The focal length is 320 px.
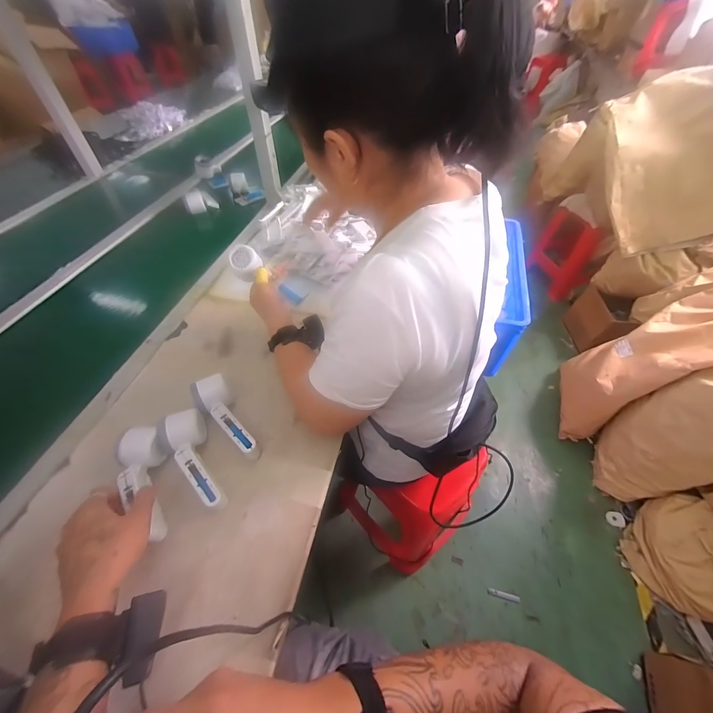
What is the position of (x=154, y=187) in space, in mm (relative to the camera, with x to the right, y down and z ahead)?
(-803, -673, 1263)

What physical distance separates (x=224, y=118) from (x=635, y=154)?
67.44 inches

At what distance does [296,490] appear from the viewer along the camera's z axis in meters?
0.475

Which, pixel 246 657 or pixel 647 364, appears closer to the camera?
pixel 246 657

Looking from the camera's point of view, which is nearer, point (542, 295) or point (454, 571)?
point (454, 571)

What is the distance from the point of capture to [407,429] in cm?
54.9

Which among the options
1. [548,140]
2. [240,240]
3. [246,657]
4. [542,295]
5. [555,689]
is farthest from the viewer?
[548,140]

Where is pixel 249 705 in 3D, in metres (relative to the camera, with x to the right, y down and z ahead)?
(-0.076, 0.248, 0.226)

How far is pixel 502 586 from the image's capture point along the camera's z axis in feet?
3.185

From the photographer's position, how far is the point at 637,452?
104.0 cm

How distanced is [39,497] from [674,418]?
1.465m

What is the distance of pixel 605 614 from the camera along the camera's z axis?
36.66 inches

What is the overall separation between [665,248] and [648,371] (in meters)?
0.595

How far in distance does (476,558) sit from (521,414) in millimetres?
593

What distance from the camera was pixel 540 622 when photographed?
91.0 centimetres

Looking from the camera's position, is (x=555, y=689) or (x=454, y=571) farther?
(x=454, y=571)

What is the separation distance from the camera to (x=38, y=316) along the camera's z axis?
0.651 m

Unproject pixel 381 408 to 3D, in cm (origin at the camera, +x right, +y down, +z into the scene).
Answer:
(4.2, 8.7, 53.1)

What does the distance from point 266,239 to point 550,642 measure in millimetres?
1338

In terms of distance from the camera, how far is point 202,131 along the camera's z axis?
56.05 inches

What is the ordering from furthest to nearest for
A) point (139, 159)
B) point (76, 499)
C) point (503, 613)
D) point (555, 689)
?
point (139, 159) > point (503, 613) > point (76, 499) > point (555, 689)

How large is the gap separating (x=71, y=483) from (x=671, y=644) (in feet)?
4.901

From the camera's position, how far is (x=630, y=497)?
3.585 feet
